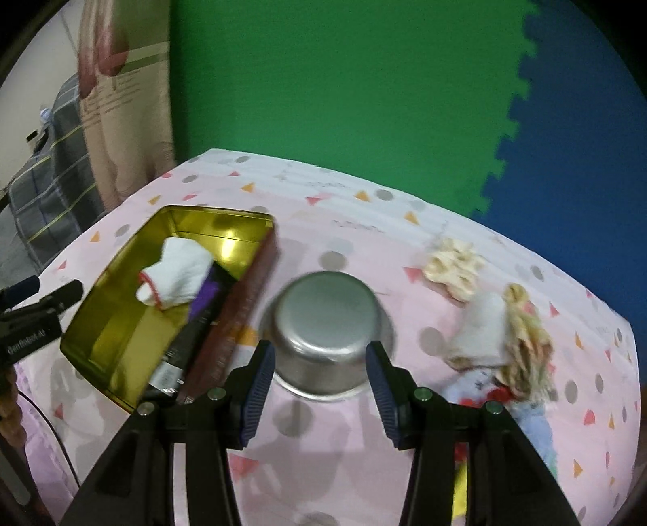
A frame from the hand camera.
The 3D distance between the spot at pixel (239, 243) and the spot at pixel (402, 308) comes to 20.6cm.
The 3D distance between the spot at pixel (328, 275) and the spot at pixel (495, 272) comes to 24.7cm.
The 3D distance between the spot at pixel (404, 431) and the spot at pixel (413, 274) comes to 23.6cm.
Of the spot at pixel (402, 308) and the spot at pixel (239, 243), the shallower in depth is the spot at pixel (402, 308).
